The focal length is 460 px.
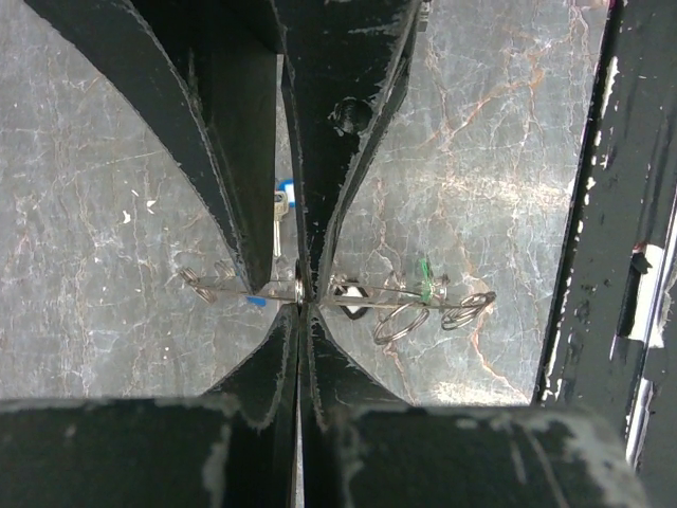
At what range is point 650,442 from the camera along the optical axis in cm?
33.8

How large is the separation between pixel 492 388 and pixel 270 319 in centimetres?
17.9

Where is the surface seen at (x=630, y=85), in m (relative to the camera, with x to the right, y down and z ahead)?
(0.214, -0.124, 0.350)

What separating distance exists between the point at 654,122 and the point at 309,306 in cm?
33.4

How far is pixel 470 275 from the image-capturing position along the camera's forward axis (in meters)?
0.357

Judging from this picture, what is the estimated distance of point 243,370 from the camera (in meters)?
0.091

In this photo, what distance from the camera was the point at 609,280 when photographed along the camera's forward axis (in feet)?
1.139

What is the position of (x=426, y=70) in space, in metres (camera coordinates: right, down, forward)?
(0.069, -0.144, 0.364)

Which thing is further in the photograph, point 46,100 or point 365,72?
point 46,100

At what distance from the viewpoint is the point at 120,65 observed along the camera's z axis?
3.31 inches

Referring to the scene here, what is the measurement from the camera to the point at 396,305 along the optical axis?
0.361 meters

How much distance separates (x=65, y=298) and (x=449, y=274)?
0.328 metres

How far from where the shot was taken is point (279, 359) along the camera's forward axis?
0.097m

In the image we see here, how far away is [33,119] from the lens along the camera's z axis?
1.294 ft

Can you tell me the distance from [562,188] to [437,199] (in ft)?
0.298

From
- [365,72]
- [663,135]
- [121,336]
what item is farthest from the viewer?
[121,336]

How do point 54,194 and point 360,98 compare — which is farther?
point 54,194

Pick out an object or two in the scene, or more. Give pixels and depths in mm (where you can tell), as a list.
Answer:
- green tag (424, 270): 360 mm
- keyring (406, 330)
